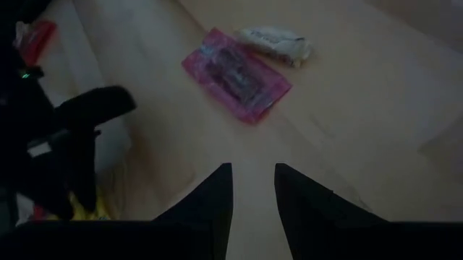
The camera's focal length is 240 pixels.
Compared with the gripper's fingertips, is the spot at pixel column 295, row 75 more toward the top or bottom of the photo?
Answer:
Top.
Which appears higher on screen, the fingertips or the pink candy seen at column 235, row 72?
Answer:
The pink candy seen at column 235, row 72.
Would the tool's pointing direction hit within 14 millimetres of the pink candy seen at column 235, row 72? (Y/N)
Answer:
N.
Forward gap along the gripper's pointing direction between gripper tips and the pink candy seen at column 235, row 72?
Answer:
~13.0 centimetres.
